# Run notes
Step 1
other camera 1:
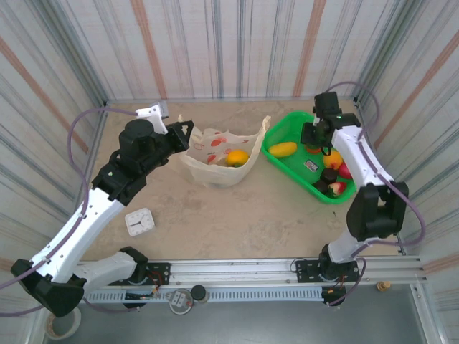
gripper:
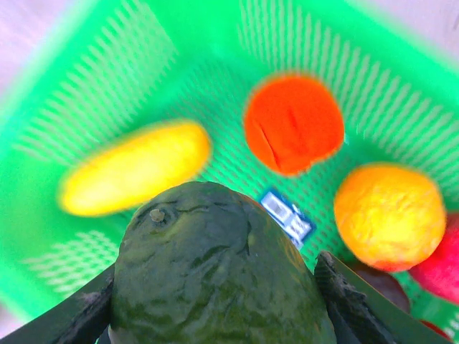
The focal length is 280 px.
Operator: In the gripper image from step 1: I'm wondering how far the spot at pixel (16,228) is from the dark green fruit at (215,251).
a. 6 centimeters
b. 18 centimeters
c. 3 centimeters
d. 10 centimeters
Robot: b. 18 centimeters
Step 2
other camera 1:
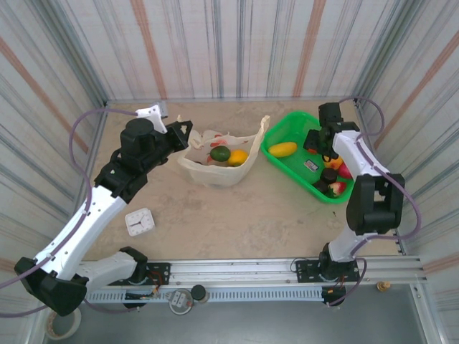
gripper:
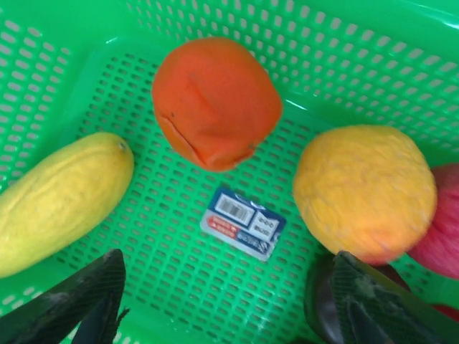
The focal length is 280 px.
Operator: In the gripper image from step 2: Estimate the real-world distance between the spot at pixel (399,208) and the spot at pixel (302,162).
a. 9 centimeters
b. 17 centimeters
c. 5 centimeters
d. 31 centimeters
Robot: c. 5 centimeters
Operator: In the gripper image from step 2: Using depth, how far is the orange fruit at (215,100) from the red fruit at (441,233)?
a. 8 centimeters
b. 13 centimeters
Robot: b. 13 centimeters
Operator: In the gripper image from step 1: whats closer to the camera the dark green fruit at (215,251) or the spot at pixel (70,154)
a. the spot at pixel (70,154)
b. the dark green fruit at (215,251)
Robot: b. the dark green fruit at (215,251)
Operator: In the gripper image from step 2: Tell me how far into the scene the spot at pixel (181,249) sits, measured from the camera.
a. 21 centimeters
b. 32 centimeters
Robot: a. 21 centimeters
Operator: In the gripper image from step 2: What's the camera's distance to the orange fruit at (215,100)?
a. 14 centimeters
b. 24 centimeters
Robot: a. 14 centimeters
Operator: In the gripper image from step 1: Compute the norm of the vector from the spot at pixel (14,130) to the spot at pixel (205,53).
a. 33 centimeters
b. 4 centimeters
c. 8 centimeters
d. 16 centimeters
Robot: d. 16 centimeters
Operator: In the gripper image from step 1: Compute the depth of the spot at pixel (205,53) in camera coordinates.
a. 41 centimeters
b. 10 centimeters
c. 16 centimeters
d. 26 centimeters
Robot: d. 26 centimeters
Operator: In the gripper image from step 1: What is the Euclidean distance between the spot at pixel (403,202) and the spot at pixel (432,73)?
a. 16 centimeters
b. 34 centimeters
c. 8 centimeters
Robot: c. 8 centimeters
